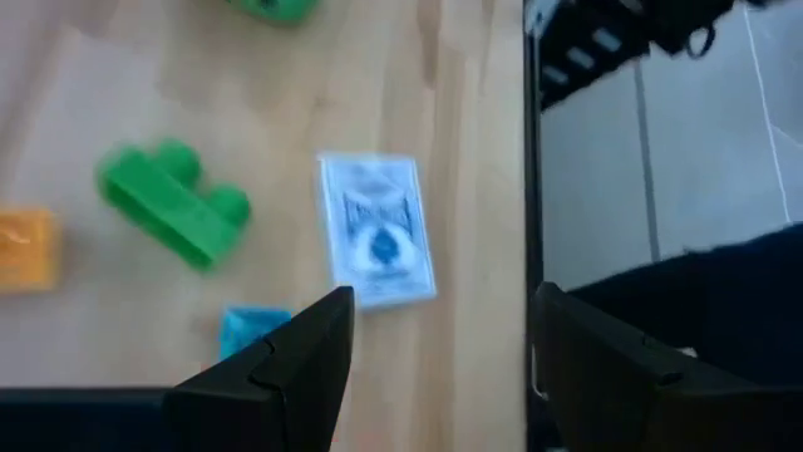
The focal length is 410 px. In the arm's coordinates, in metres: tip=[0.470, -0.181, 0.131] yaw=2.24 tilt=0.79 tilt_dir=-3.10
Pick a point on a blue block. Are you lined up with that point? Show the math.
Blue block: pixel (251, 329)
Where the gripper would land, going straight down: (295, 321)
Gap right in the picture ~ -0.027 m
Gap up in the picture ~ -0.005 m
Picture right, in the arm's axes = (cos(yaw), sin(yaw)) = (cos(2.24), sin(2.24)) = (-0.620, 0.784)
Picture up, in the arm's axes = (-sin(yaw), cos(yaw)) = (-0.784, -0.620)
Move = gap right * picture right + gap up * picture up = -0.027 * (-0.620, 0.784) + (-0.005) * (-0.784, -0.620) = (0.021, -0.018) m
Target = tip + move = (0.470, -0.181) + (0.021, -0.018) = (0.491, -0.199) m
Length of the move = sqrt(0.021**2 + (-0.018)**2) = 0.028 m
Lined up (within 0.02 m)? 0.028 >= 0.02, so no
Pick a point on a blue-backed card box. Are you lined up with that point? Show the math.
Blue-backed card box: pixel (375, 231)
Where the gripper would land, going straight down: (295, 321)
Gap right in the picture ~ 0.040 m
Gap up in the picture ~ 0.052 m
Picture right, in the arm's axes = (cos(yaw), sin(yaw)) = (cos(2.24), sin(2.24)) = (-0.620, 0.784)
Picture up, in the arm's axes = (-sin(yaw), cos(yaw)) = (-0.784, -0.620)
Move = gap right * picture right + gap up * picture up = 0.040 * (-0.620, 0.784) + 0.052 * (-0.784, -0.620) = (-0.066, -0.001) m
Target = tip + move = (0.470, -0.181) + (-0.066, -0.001) = (0.404, -0.182) m
Length of the move = sqrt((-0.066)**2 + (-0.001)**2) = 0.066 m
Lined up (within 0.02 m)? 0.066 >= 0.02, so no
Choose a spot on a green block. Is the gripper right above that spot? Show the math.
Green block: pixel (176, 200)
Where the gripper would land, going straight down: (295, 321)
Gap right in the picture ~ -0.066 m
Gap up in the picture ~ 0.050 m
Picture right, in the arm's axes = (cos(yaw), sin(yaw)) = (cos(2.24), sin(2.24)) = (-0.620, 0.784)
Picture up, in the arm's axes = (-sin(yaw), cos(yaw)) = (-0.784, -0.620)
Move = gap right * picture right + gap up * picture up = -0.066 * (-0.620, 0.784) + 0.050 * (-0.784, -0.620) = (0.002, -0.083) m
Target = tip + move = (0.470, -0.181) + (0.002, -0.083) = (0.472, -0.264) m
Length of the move = sqrt(0.002**2 + (-0.083)**2) = 0.083 m
Lined up (within 0.02 m)? 0.083 >= 0.02, so no
